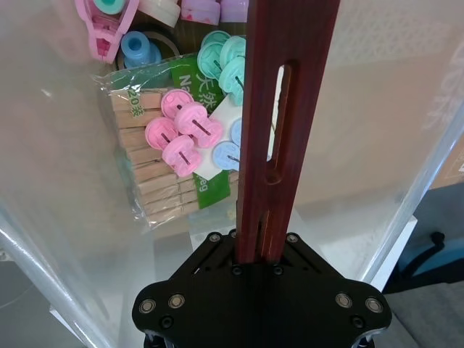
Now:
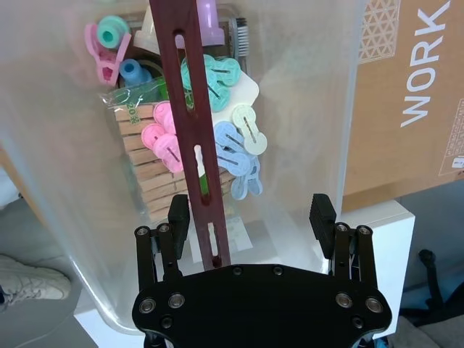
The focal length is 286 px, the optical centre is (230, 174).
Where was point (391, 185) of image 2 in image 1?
[397, 186]
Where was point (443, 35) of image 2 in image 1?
out of view
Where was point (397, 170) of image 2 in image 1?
[407, 172]
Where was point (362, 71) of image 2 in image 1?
[400, 66]
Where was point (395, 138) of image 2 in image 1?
[414, 140]
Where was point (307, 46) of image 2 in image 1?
[348, 31]
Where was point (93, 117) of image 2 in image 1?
[81, 102]
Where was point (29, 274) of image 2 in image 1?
out of view
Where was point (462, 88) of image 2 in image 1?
out of view
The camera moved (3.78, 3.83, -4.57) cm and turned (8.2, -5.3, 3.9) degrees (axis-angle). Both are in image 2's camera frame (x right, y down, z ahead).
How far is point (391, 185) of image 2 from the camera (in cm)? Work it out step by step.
In image 1: (397, 186)
Lens distortion: small
Corrected for the turn = (397, 186) rotated by (-8.2, 5.3, -3.9) degrees = (439, 216)
Disparity in x = 439 - 391 = 48 px
Pixels from centre = 439 - 230 = 209 px
Depth = (focal length * move right - pixels from centre * move ahead) / disparity = (286 * 3.78 - 209 * (-4.57)) / 48 = (1081.08 - (-955.13)) / 48 = 2036.21 / 48 = 42.4 cm
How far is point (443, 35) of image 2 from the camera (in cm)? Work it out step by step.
In image 1: out of view, so can't triangulate
Depth: about 32.1 cm
